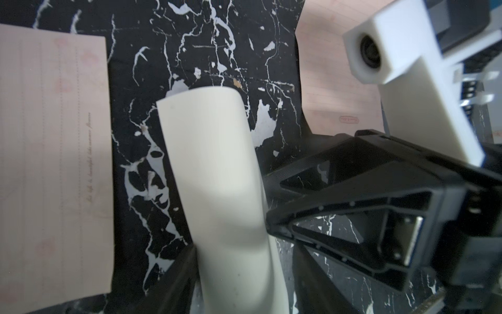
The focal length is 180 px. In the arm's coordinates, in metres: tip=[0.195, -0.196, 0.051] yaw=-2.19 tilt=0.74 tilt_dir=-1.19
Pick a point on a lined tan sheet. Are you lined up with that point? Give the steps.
Lined tan sheet: pixel (56, 189)
Going straight down, the gripper lands at: (222, 232)
Error right in the picture ≈ -0.094 m
Error up in the picture ≈ 0.032 m
Picture right, in the arm's axes = (cos(yaw), sin(yaw)) = (cos(-2.19), sin(-2.19)) = (-0.580, -0.814)
Picture up, in the arm's axes = (-sin(yaw), cos(yaw)) = (0.814, -0.580)
Move = error right × picture right + error up × picture up = -0.094 × (-0.580, -0.814) + 0.032 × (0.814, -0.580) = (0.081, 0.058) m
New position = tip + move = (0.195, -0.196) + (0.081, 0.058) = (0.276, -0.138) m
Length of the move = √(0.081² + 0.058²) = 0.100 m
Lined up (within 0.02 m)? 0.100 ≥ 0.02, so no
